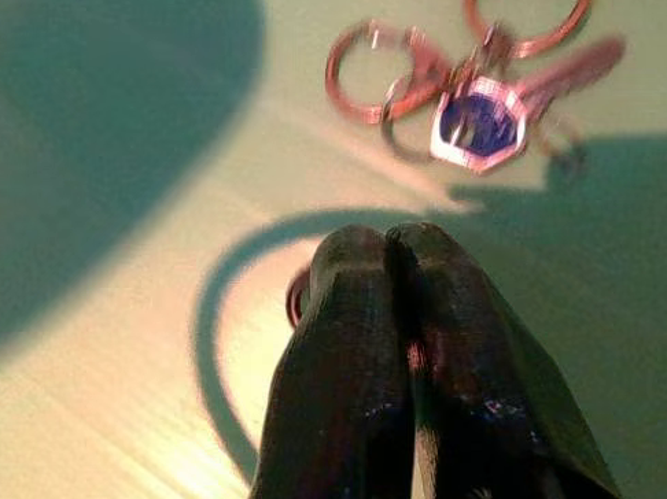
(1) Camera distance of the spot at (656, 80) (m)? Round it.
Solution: 0.12
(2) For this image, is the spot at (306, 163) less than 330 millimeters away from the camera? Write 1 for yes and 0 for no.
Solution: 1
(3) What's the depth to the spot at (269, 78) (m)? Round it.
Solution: 0.14
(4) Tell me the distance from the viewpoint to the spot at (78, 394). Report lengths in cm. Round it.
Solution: 14
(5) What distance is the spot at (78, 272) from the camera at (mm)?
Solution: 142
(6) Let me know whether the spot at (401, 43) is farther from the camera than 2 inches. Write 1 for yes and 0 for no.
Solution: 1
